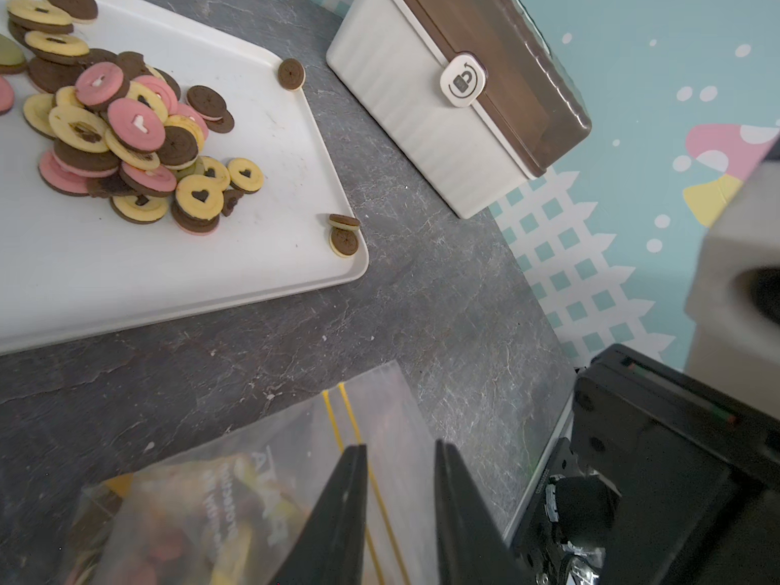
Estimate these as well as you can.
Operator: How much more forward travel do the fingers need to be level with the white tray located at (x=29, y=269) in centimeters?
Robot: Around 10.2 cm to go.
Operator: What planar nudge makes the fingers point straight at the white tray located at (x=29, y=269) in centimeters?
Robot: Move 19.8 cm left and 0.6 cm up.
